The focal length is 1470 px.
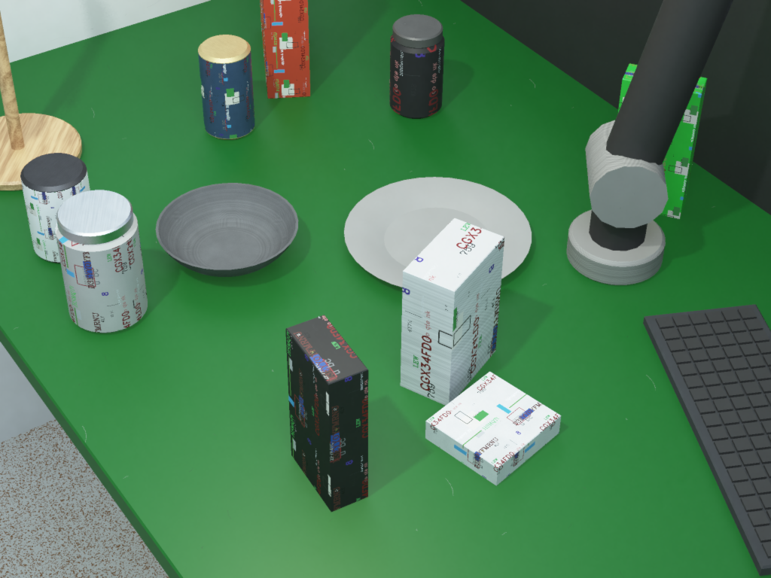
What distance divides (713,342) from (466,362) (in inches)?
10.90

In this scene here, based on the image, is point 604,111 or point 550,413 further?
point 604,111

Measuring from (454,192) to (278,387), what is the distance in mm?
388

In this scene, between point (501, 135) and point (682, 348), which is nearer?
point (682, 348)

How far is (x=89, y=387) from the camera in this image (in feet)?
5.070

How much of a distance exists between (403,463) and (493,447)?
93 mm

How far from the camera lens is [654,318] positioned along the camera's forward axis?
1.616 m

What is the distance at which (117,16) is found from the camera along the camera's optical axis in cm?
209.7

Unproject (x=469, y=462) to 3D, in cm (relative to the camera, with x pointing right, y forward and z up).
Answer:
(8.3, 145.7, -17.2)

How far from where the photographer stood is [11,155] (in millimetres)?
1842

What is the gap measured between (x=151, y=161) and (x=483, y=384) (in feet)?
1.923

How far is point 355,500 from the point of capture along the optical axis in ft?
4.672

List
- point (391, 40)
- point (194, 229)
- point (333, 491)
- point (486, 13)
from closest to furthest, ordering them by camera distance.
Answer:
point (333, 491) → point (194, 229) → point (391, 40) → point (486, 13)

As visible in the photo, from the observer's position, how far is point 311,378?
52.81 inches

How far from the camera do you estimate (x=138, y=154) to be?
6.137ft

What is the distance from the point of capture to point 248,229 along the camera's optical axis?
1746mm

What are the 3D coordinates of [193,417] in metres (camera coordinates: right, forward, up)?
(-0.198, 1.513, -0.132)
